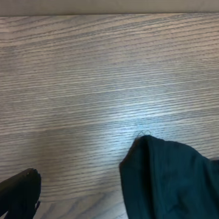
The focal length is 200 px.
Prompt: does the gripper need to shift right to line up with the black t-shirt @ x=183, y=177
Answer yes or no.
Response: yes

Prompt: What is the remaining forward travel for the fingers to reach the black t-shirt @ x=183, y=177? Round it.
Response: 11 centimeters

